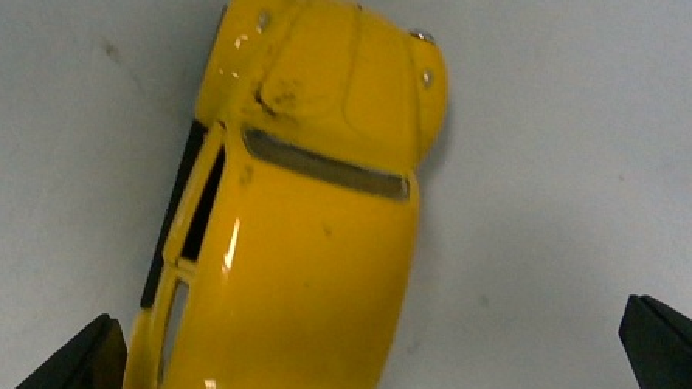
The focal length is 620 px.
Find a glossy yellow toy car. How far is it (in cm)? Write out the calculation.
Position in the image: (262, 332)
Opposite edges: (162, 235), (401, 302)
Size in the image = √((401 - 162)² + (302 - 235)²) = 248 px
True size ≈ 4.1 cm
Depth = focal length · true size / size in the image = 620 · 4.1 / 248 = 10.2 cm
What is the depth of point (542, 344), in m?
0.15
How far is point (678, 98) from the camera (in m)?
0.17
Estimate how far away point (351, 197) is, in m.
0.10
